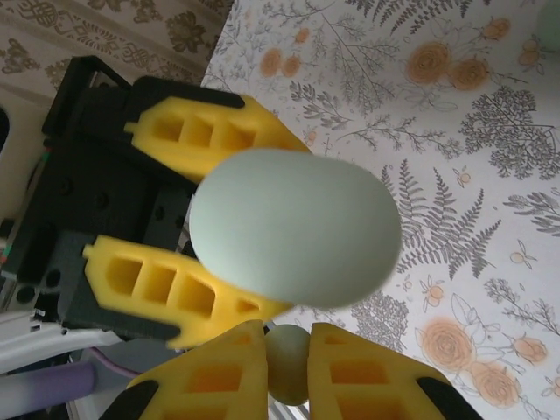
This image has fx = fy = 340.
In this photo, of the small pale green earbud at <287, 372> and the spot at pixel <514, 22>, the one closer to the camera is the small pale green earbud at <287, 372>.
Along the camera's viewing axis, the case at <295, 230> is 8.3 cm out.
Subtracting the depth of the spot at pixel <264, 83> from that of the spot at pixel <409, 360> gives -39.4 cm.
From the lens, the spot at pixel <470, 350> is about 27.0 cm away.
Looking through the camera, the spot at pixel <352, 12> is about 38.1 cm away.
